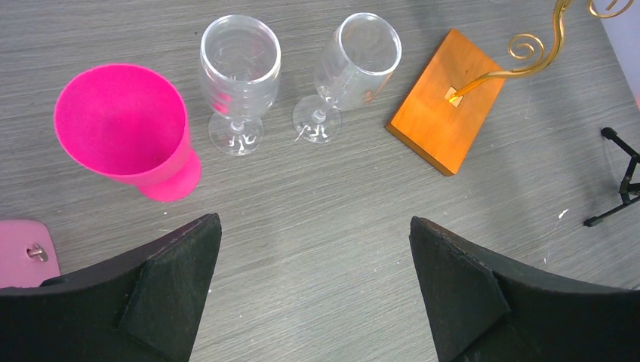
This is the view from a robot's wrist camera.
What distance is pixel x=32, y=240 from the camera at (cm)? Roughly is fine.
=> That's 31 centimetres.
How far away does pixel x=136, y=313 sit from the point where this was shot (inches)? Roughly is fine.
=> Approximately 3 inches.
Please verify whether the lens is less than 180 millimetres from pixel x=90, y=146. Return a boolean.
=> false
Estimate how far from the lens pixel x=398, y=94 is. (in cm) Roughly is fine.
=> Maybe 49 centimetres.
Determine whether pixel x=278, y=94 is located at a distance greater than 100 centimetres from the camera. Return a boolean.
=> false
